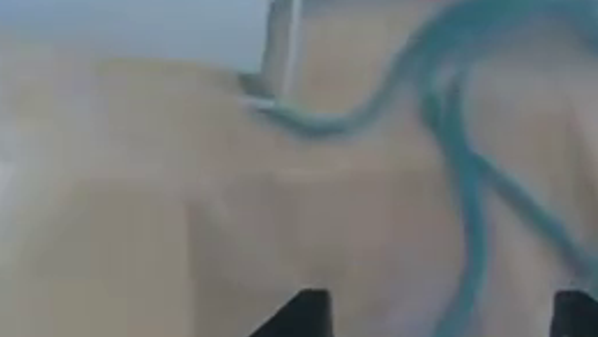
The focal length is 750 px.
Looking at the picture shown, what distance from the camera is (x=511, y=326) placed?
0.12 m

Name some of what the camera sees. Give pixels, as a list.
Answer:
- clear plastic bag (65, 192)

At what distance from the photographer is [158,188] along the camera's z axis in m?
0.12

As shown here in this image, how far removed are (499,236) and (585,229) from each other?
0.01m

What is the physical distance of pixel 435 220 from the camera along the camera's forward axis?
0.401 ft

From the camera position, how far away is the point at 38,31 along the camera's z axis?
13.5 cm

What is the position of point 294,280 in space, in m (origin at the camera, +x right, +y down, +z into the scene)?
(0.000, 0.018, 0.118)

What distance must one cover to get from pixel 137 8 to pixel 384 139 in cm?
4.8

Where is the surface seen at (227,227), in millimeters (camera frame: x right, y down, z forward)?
(-11, 10, 121)

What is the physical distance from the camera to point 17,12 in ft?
0.44

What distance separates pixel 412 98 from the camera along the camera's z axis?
131 mm

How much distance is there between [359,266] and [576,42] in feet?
0.20

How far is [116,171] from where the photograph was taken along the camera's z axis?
0.12 meters

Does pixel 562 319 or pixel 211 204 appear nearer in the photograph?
pixel 562 319

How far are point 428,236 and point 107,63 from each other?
0.06 meters

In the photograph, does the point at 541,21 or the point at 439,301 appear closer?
the point at 439,301

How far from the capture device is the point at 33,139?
0.418 ft
